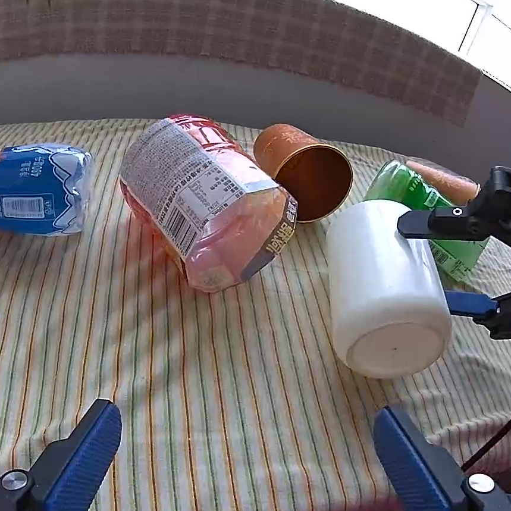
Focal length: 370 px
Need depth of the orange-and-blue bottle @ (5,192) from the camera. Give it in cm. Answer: 18.8
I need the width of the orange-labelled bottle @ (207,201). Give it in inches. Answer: 2.7
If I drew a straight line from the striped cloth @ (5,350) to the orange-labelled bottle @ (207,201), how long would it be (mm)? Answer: 141
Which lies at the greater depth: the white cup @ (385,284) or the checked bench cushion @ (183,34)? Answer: checked bench cushion
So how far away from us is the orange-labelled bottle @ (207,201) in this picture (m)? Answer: 0.181
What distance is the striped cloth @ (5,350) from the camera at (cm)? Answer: 17.6
